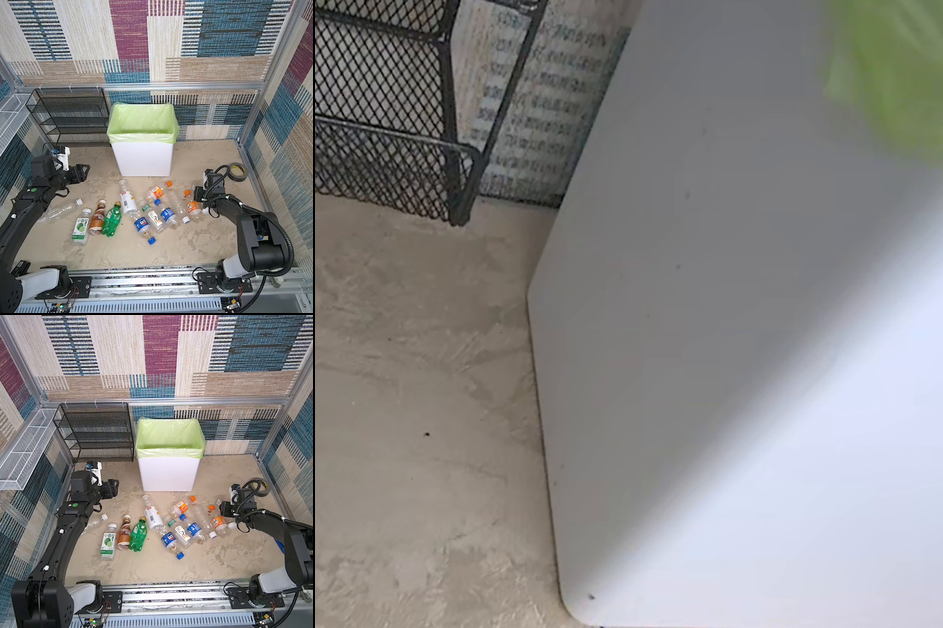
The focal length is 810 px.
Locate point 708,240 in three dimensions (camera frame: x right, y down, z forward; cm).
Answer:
(2.3, -2.1, 27.6)

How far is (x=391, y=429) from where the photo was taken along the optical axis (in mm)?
380

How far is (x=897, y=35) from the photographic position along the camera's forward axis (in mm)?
198

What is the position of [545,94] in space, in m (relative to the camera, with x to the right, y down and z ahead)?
(-0.053, -0.117, 0.495)

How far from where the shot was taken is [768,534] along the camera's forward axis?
11.70 inches

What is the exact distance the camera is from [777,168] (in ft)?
0.794

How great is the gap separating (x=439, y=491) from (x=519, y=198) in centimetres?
22.1

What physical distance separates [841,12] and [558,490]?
234 mm

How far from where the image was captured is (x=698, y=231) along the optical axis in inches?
11.06

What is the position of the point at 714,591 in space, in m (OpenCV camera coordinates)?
(0.035, 0.112, 0.341)

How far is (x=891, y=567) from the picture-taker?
0.343 metres

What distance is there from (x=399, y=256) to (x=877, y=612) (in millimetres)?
304

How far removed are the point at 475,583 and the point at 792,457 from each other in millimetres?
170

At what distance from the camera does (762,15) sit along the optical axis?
10.31 inches

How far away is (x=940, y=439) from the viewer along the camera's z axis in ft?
0.846

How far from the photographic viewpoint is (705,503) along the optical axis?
0.273 m

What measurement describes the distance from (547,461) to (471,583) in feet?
0.239
